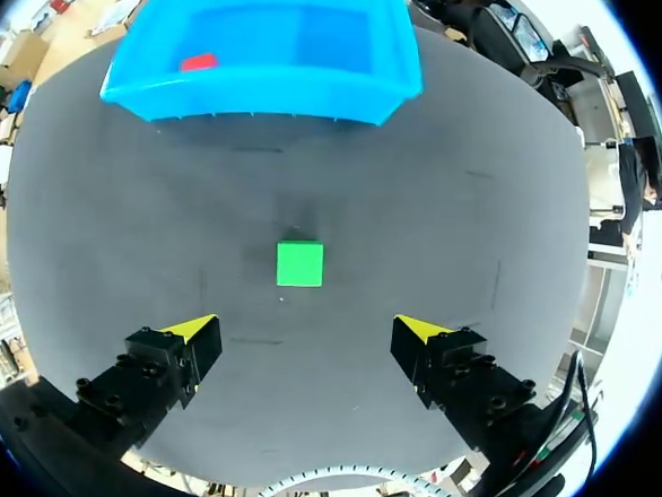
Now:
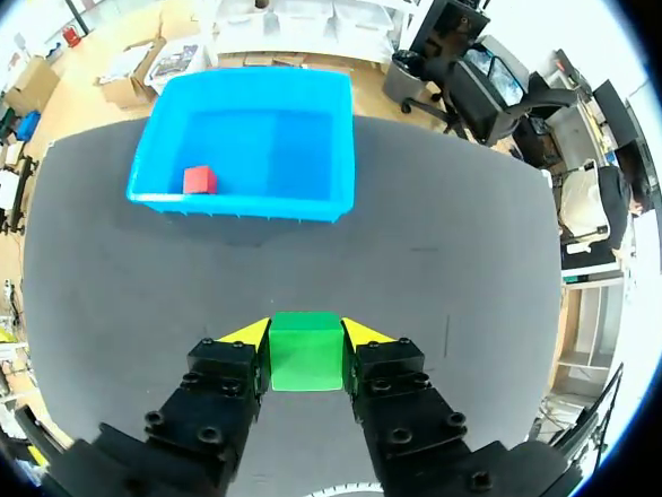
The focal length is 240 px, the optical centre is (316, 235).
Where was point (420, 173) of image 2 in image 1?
[470, 90]
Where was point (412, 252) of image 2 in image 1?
[467, 175]
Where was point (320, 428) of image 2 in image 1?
[348, 395]
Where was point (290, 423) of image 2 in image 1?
[313, 390]
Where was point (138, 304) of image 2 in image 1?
[116, 243]
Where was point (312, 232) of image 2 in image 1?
[350, 134]
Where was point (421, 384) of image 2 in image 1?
on the gripper
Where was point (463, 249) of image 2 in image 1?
[514, 183]
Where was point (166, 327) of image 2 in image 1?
[151, 270]
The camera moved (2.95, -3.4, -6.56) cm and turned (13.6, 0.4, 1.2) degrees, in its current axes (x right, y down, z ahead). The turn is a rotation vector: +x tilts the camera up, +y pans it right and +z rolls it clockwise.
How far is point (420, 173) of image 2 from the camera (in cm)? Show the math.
Same point in image 1: (470, 90)
Lens distortion: too large to triangulate
Depth ≈ 28.9 cm
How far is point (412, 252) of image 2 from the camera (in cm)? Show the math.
Same point in image 1: (467, 175)
Lens distortion: too large to triangulate
Depth ≈ 26.9 cm
